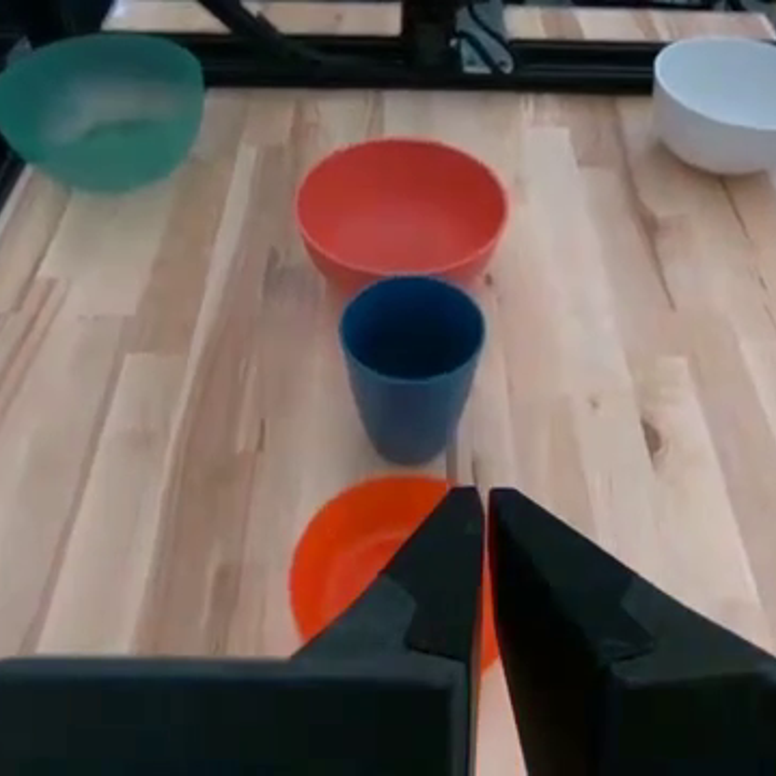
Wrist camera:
Distance from the jaw tips to the orange bowl near (x=361, y=527) along the approach axis?
[1] 1053 millimetres
[2] 512 millimetres
[3] 121 millimetres
[4] 249 millimetres
=> [4]
Distance from the jaw tips to the tall dark blue plastic cup along the approach axis?
[1] 531 millimetres
[2] 305 millimetres
=> [2]
how far up or down should you move the gripper, in its own frame, to line up on the orange bowl near (x=361, y=527)?
[1] down: 154 millimetres
[2] up: 154 millimetres
=> [1]
Left or right: where is the orange bowl near (x=361, y=527) relative to the jaws?
[1] left
[2] right
=> [1]
Where does the tall dark blue plastic cup sit, left or right, with respect to the gripper?
[1] left
[2] right
=> [1]
